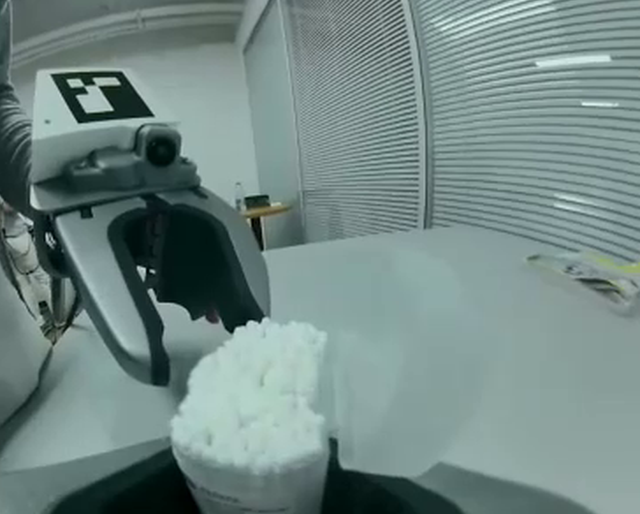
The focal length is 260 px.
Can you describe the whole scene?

A container full of white-tipped swabs is held at the bottom of the view, with a grey and white gripper just behind it on the left. A pale table stretches out behind them, with a plastic packet lying on its right side. In the background there are glass panels with horizontal blinds, a white wall and a small wooden table with a bottle on it.

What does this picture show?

A gripper with a camera and a square marker on it is next to a container packed with white cotton swabs, above a pale table.

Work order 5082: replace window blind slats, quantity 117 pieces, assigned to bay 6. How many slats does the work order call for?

117 pieces

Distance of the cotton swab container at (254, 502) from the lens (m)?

around 0.049 m

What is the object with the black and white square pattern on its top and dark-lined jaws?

A robot gripper

